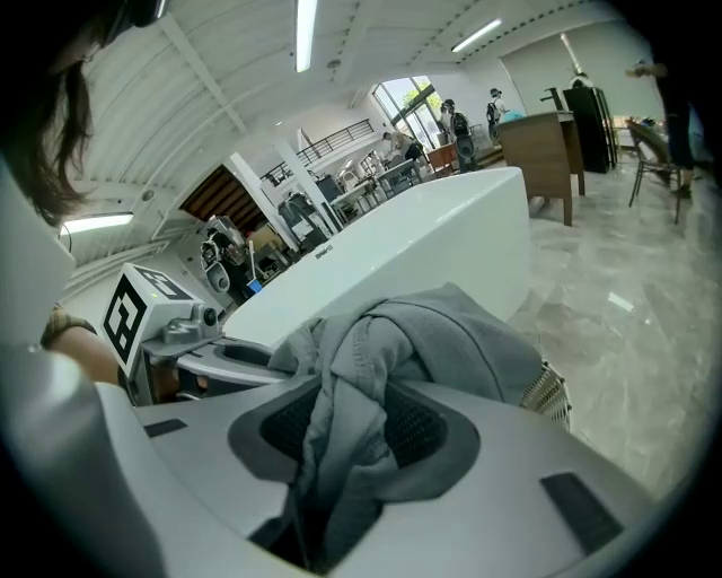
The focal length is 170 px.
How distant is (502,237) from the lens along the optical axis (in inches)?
15.61

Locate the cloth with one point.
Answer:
(340, 430)

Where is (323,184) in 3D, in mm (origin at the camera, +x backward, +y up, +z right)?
(-2854, 2033, -653)

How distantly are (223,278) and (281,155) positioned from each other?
217.7 cm

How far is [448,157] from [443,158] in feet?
0.308

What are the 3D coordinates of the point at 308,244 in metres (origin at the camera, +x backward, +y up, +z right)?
(-2.506, 0.743, -0.759)

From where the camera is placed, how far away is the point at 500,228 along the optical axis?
381mm

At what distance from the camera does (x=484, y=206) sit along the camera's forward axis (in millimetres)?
340

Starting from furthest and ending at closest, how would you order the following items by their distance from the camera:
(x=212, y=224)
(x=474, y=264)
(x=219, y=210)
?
(x=219, y=210) > (x=212, y=224) > (x=474, y=264)

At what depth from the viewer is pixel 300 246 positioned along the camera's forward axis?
317.9cm

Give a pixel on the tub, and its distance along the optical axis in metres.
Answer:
[419,244], 0.330 metres

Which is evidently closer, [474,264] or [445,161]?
[474,264]

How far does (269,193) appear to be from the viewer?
334.1 cm

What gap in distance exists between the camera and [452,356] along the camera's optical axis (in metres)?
0.086

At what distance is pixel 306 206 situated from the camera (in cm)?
291.2

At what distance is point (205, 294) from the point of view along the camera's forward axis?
347.0cm

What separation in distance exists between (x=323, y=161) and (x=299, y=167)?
579.4 centimetres

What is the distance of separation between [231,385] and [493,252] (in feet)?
1.955

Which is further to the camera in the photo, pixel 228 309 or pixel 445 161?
pixel 228 309
